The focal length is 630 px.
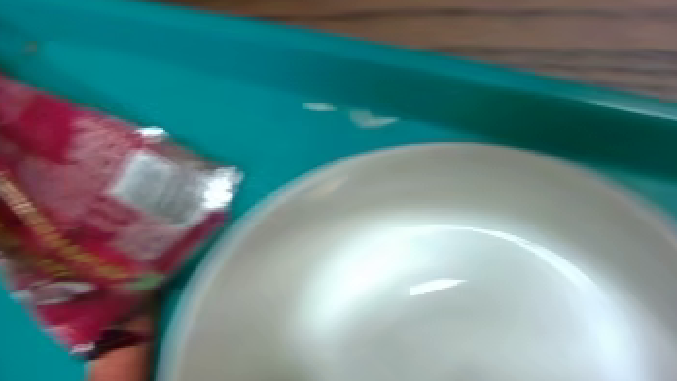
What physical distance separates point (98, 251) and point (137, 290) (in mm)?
23

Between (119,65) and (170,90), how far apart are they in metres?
0.021

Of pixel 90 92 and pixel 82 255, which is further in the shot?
pixel 90 92

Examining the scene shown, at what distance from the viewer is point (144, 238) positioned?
0.178 meters

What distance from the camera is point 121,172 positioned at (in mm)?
191

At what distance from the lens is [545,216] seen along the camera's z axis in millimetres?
162

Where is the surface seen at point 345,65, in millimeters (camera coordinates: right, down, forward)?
(1, -33, 168)

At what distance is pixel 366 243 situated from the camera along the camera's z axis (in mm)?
170

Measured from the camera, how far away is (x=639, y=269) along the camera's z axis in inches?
6.23

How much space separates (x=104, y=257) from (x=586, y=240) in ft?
0.420

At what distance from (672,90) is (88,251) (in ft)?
0.524

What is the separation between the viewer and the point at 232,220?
0.185 meters

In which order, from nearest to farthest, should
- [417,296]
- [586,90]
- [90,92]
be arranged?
1. [586,90]
2. [417,296]
3. [90,92]

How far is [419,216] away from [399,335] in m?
0.033

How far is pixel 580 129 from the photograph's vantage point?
0.514 feet

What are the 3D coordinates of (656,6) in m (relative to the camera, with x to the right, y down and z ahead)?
(0.079, -0.046, 0.165)

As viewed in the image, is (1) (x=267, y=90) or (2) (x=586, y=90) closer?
(2) (x=586, y=90)

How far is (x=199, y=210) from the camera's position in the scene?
18.3cm

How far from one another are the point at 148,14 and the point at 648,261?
0.487 ft

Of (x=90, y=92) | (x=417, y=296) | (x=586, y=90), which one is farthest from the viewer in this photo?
(x=90, y=92)

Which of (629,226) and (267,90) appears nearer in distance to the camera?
(629,226)

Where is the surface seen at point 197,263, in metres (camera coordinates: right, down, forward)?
(-0.042, 0.021, 0.182)

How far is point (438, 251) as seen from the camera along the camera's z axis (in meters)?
0.169
